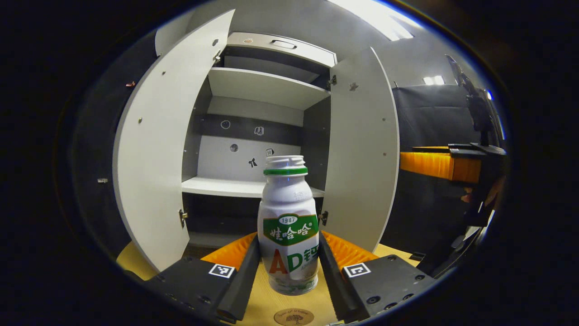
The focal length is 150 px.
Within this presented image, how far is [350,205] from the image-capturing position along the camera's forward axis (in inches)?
14.62

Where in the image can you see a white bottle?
[287, 226]

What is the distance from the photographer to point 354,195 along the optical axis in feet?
1.192

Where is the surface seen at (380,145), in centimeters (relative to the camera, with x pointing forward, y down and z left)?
(30.0, -5.7, -22.5)

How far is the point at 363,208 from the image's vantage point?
32.3 centimetres

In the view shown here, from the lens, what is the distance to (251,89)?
529 millimetres

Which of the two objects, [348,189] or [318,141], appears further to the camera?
[318,141]

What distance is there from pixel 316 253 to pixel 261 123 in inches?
26.29

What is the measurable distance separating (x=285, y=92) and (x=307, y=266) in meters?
0.649

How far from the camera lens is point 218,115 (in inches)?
23.23

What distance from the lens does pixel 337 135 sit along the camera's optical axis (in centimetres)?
45.9

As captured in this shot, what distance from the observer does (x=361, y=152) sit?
360mm

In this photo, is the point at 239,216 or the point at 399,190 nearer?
the point at 239,216

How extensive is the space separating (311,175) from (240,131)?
400 mm

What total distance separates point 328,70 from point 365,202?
25.59 inches

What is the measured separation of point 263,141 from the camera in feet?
2.231

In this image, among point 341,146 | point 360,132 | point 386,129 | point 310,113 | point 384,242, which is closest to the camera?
point 386,129

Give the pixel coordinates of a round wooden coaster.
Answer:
[293, 315]

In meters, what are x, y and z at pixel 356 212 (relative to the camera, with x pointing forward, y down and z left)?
(0.344, 0.145, -0.185)
